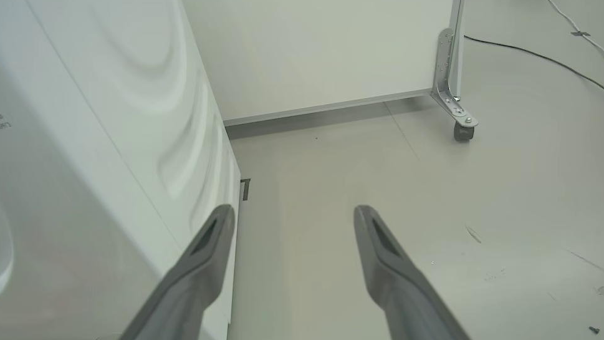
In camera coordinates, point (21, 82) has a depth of 7.0 inches.
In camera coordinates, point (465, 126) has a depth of 31.5 inches.
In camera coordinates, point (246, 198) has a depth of 30.1 inches.
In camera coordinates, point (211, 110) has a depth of 25.2 inches.
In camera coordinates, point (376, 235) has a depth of 3.8 inches.
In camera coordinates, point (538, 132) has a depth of 32.9 inches.
